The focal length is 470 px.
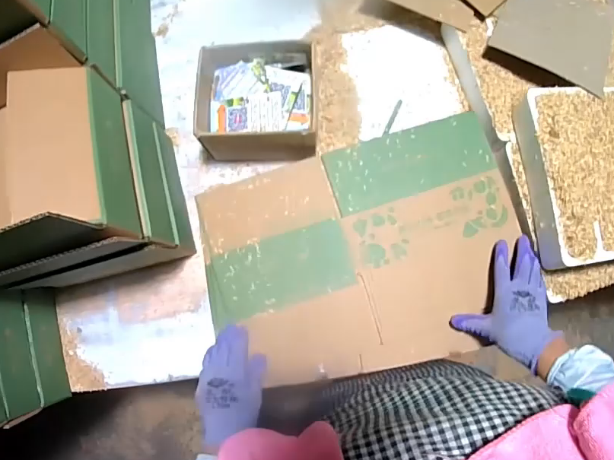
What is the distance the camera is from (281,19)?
0.77 meters

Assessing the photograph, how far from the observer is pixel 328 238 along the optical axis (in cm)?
63.4

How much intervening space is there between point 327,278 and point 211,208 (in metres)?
0.19

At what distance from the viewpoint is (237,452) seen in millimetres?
314

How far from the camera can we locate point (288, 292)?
62.9cm

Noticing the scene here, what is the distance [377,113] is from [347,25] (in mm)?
168

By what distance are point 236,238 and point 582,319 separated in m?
1.32

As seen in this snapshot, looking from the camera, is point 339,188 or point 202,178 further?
point 202,178

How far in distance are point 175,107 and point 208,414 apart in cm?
49.2

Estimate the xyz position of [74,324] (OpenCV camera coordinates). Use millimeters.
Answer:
(-385, 159, 698)

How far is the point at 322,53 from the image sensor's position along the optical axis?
28.77 inches

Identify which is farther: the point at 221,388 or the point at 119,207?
the point at 221,388

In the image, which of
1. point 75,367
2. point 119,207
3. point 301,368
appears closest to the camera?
point 119,207

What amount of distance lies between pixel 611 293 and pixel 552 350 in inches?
48.93

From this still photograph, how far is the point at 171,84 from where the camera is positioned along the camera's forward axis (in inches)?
29.71

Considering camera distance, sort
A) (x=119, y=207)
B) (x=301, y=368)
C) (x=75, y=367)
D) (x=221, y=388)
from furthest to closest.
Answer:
(x=75, y=367)
(x=301, y=368)
(x=221, y=388)
(x=119, y=207)

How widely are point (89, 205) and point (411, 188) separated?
16.51 inches

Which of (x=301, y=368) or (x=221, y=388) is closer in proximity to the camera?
(x=221, y=388)

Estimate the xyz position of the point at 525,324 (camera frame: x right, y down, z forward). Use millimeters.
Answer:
(269, 116, 523)

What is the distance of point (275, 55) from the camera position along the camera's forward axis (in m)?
0.64

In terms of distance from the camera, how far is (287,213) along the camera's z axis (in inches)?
25.30

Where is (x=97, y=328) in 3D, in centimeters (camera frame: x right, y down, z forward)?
(-33.9, 16.2, 69.6)

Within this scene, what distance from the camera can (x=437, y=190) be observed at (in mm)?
640
